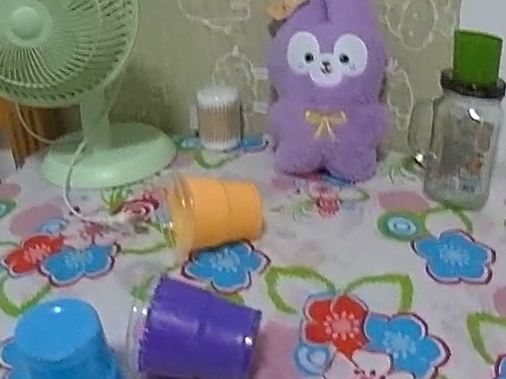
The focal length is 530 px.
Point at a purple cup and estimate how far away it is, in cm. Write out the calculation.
Pixel: (191, 333)
Edges: (133, 323), (255, 341)
Apparent span = sqrt((255 - 133)^2 + (341 - 323)^2) = 123 px
True span: about 7.8 cm
Distance from the camera = focal length * true span / apparent span = 530 * 7.8 / 123 = 33.6 cm
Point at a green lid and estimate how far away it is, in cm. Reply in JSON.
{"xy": [475, 48], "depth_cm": 44.9}
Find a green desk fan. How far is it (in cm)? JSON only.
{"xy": [42, 9], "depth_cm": 46.7}
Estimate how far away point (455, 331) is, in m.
0.383
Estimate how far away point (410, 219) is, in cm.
52.4
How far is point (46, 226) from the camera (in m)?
0.560
